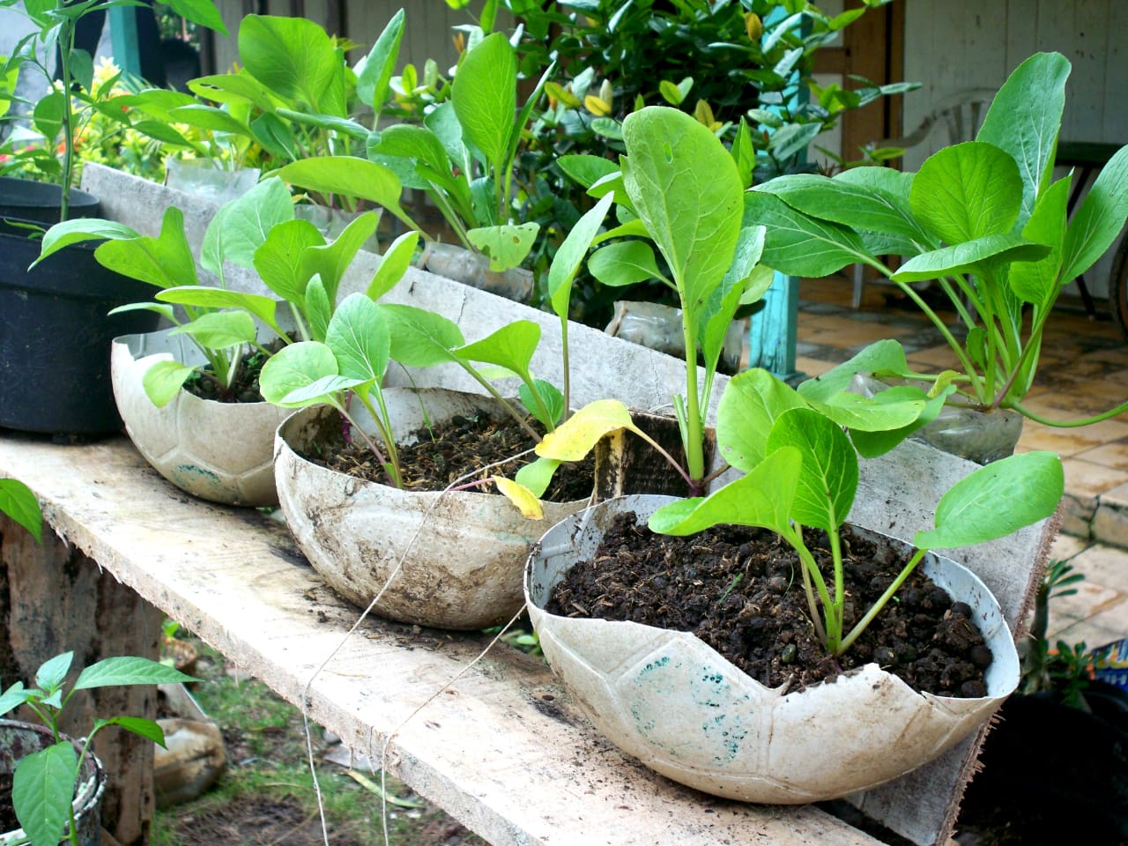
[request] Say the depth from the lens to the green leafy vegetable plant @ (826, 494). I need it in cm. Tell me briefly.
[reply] About 80.8 cm from the camera.
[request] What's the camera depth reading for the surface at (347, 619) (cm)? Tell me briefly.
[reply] The camera is 103.7 cm from the surface at (347, 619).
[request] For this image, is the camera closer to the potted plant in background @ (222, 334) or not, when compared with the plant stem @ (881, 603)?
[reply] Nope.
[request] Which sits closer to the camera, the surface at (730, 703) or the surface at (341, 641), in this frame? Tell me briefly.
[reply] The surface at (730, 703) sits closer.
